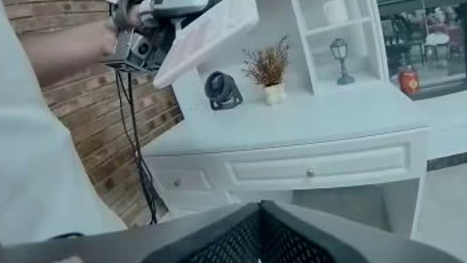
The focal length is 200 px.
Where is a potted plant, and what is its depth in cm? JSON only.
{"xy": [267, 64], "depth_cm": 79.3}
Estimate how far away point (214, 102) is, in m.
1.05
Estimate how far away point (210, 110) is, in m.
1.10
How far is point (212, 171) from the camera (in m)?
0.64
